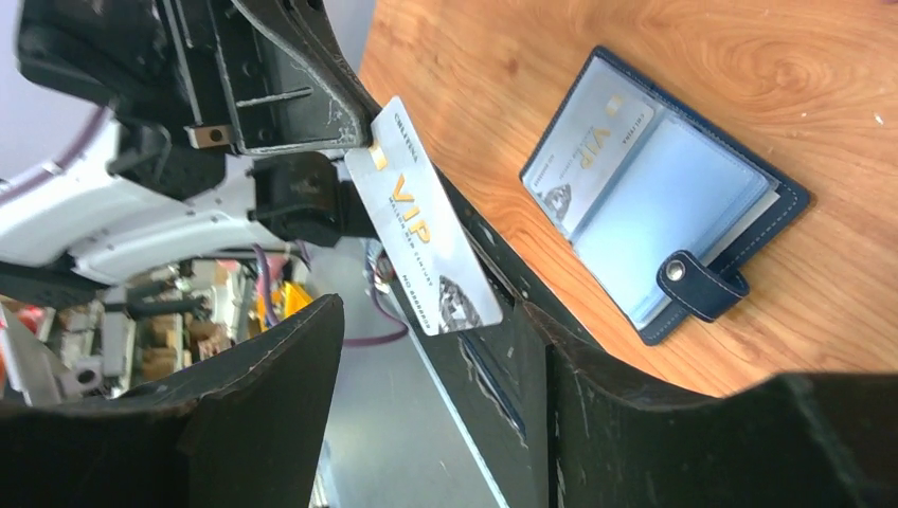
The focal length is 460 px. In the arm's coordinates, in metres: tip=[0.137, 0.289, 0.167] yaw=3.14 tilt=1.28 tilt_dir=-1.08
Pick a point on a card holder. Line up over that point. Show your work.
Card holder: at (665, 203)
Spot straight below the gripper: (473, 306)
Error right in the picture ≈ -0.002 m
Error up in the picture ≈ 0.052 m
Picture right, in the arm's axes = (cos(yaw), sin(yaw)) = (cos(3.14), sin(3.14)) = (-1.000, 0.002)
Picture up, in the arm's axes = (-sin(yaw), cos(yaw)) = (-0.002, -1.000)
Move = error right × picture right + error up × picture up = -0.002 × (-1.000, 0.002) + 0.052 × (-0.002, -1.000) = (0.002, -0.052) m
New position = tip + move = (0.137, 0.289) + (0.002, -0.052) = (0.139, 0.237) m
Distance to move = √(0.002² + (-0.052)²) = 0.052 m
Lined up already (within 0.02 m)? 0.052 ≥ 0.02, so no
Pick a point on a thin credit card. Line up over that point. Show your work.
Thin credit card: at (407, 203)
Spot straight below the gripper: (473, 306)
Error right in the picture ≈ -0.016 m
Error up in the picture ≈ 0.038 m
Picture right, in the arm's axes = (cos(yaw), sin(yaw)) = (cos(3.14), sin(3.14)) = (-1.000, 0.002)
Picture up, in the arm's axes = (-sin(yaw), cos(yaw)) = (-0.002, -1.000)
Move = error right × picture right + error up × picture up = -0.016 × (-1.000, 0.002) + 0.038 × (-0.002, -1.000) = (0.016, -0.038) m
New position = tip + move = (0.137, 0.289) + (0.016, -0.038) = (0.153, 0.251) m
Distance to move = √(0.016² + (-0.038)²) = 0.041 m
Lined up already (within 0.02 m)? 0.041 ≥ 0.02, so no
